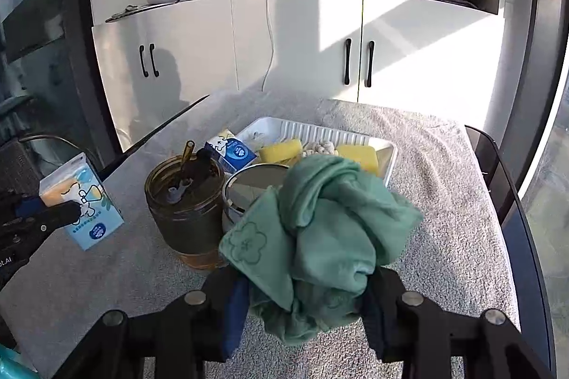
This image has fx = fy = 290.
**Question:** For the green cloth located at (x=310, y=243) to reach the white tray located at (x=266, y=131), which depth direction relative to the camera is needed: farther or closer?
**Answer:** farther

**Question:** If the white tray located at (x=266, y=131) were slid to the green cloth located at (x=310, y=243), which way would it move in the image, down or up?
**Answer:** down

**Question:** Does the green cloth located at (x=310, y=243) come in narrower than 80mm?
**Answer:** yes

